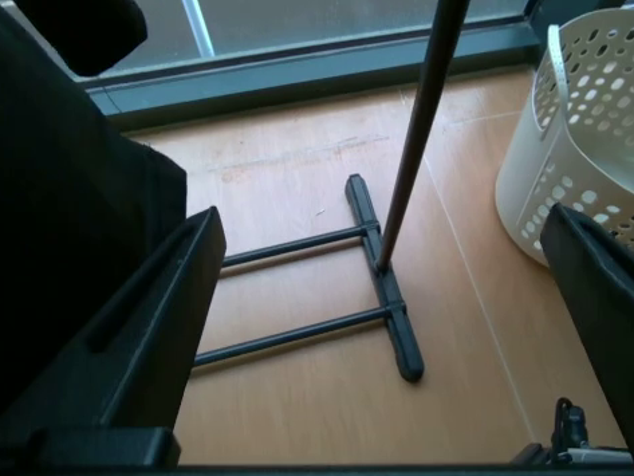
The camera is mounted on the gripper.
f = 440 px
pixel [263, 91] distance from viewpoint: 1027 mm
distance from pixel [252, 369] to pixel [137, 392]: 663 mm
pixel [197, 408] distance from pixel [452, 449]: 429 mm
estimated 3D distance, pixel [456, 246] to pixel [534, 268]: 163 mm
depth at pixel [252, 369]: 773 mm
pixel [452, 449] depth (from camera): 705 mm
